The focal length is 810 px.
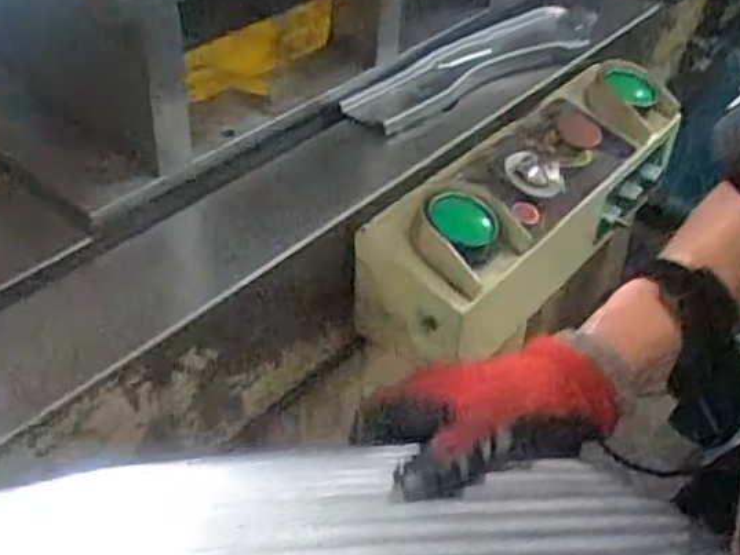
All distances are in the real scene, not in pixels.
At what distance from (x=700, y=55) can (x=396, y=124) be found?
0.767 m

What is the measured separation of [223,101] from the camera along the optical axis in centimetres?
84.6

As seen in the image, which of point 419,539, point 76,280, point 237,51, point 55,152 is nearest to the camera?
point 419,539

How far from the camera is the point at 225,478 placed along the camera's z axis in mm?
428

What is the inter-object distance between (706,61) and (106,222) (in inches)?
44.14

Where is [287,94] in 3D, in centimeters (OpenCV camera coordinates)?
(-9.1, -20.2, 89.3)

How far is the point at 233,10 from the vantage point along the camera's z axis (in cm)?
79.4

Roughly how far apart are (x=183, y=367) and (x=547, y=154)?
0.458m

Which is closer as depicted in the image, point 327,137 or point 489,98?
point 327,137

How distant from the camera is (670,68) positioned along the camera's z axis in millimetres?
1389

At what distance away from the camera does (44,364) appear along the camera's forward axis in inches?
25.15

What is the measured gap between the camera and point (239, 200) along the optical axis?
802 mm

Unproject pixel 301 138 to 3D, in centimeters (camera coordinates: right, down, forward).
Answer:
(-7.3, -14.8, 86.2)

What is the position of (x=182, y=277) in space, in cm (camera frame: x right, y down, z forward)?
(-17.5, 0.0, 75.7)

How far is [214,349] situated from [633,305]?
0.399 metres

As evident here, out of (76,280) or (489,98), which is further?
(489,98)

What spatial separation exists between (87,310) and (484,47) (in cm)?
62.5

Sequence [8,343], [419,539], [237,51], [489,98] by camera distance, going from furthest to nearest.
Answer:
[489,98], [237,51], [8,343], [419,539]

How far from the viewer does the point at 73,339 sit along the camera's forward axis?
66.9 centimetres

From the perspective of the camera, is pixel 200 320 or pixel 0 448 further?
pixel 200 320

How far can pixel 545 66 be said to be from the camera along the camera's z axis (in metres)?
1.044

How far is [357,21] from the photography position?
39.16 inches

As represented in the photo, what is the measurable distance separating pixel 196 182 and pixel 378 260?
194mm
